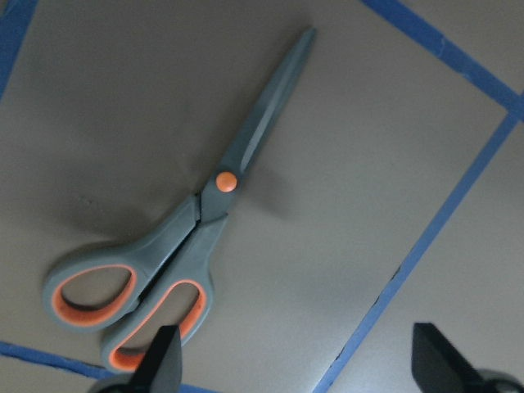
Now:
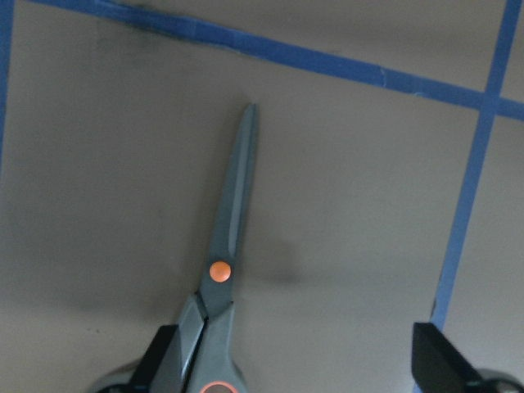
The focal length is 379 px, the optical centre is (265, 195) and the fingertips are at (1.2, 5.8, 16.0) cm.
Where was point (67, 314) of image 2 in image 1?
[64, 177]
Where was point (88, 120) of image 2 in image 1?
out of view
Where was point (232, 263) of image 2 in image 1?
[240, 177]
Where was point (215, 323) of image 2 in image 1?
[206, 228]
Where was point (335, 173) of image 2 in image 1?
[360, 124]
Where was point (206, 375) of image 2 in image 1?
[182, 271]
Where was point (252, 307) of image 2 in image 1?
[242, 224]
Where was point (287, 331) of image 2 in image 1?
[266, 254]
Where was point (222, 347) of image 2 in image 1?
[204, 251]
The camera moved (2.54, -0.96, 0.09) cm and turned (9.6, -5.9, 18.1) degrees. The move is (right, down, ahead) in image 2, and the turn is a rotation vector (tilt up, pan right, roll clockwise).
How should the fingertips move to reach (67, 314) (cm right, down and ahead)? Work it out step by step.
Same point in image 1: (64, 177)
Lens distortion: small
With the camera's turn undone = (64, 177) rotated by (-9.6, 5.9, -18.1) degrees = (122, 295)
Disparity in x = 122 - 67 = 55 px
Pixels from centre = 122 - 265 = -143 px
Depth = (focal length * move right - pixels from centre * move ahead) / disparity = (379 * 2.54 - (-143) * 0.09) / 55 = (962.66 - (-12.87)) / 55 = 975.53 / 55 = 17.7 cm
Right of the camera = (x - centre x) * depth / focal length = (67 - 265) * 17.7 / 379 = -9.2 cm
Down from the camera = (y - centre y) * depth / focal length = (314 - 195) * 17.7 / 379 = 5.6 cm
From the fingertips = (right, down, depth) - fingertips = (-9.2, 5.6, 17.7) - (1.2, 5.8, 16.0) = (-10.4, -0.2, 1.7) cm
Is that point where the fingertips would close? no
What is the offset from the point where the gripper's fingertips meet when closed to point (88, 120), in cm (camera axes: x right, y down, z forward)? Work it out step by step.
Same point in image 1: out of view, so can't triangulate
Estimated depth ≈ 16.8 cm
Right of the camera = (x - centre x) * depth / focal length = (88 - 265) * 16.8 / 379 = -7.8 cm
Down from the camera = (y - centre y) * depth / focal length = (120 - 195) * 16.8 / 379 = -3.3 cm
From the fingertips = (right, down, depth) - fingertips = (-7.8, -3.3, 16.8) - (1.2, 5.8, 16.0) = (-9.0, -9.1, 0.8) cm
Is that point where the fingertips would close? no
